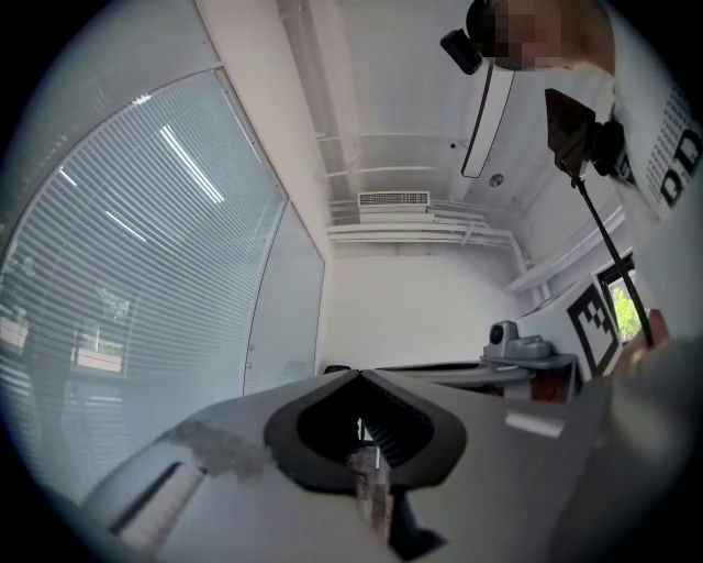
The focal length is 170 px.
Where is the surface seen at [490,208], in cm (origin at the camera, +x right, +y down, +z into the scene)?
(251.7, -136.3, 239.0)

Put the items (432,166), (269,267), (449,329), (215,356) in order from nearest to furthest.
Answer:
(215,356) → (269,267) → (432,166) → (449,329)

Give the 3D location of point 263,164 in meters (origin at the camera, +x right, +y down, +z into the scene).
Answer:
(-0.633, -0.829, 0.936)

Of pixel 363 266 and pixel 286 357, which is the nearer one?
pixel 286 357

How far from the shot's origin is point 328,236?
2349 millimetres

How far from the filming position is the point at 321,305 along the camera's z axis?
2250mm

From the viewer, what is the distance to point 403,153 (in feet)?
6.093

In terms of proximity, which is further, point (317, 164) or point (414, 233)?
point (414, 233)

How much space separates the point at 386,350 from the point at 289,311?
4.768 ft

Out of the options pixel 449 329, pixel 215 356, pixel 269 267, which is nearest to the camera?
pixel 215 356

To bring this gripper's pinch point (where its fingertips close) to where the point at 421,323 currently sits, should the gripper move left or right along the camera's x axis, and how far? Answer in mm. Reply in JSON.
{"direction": "right", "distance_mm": 994}

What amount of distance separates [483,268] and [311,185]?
320.1 cm

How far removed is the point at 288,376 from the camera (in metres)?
1.313

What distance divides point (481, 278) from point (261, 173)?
3.458 meters

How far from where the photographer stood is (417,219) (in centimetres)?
224.2

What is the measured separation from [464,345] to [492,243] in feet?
6.155

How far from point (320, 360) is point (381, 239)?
1937mm

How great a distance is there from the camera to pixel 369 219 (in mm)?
2247

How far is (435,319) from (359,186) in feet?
7.680

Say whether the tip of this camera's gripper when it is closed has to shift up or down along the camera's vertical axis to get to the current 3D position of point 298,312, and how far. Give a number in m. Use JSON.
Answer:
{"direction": "down", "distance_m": 0.249}

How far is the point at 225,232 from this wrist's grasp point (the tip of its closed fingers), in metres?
0.965

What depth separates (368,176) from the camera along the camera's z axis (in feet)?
7.191

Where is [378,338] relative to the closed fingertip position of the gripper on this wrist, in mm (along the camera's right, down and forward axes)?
(342, 728, 2128)

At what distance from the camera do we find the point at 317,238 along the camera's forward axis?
2.039m

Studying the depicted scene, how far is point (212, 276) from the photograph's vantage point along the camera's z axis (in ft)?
2.162

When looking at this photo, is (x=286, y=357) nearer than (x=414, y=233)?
Yes

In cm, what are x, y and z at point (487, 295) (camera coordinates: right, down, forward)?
(237.1, 22.8, 247.5)
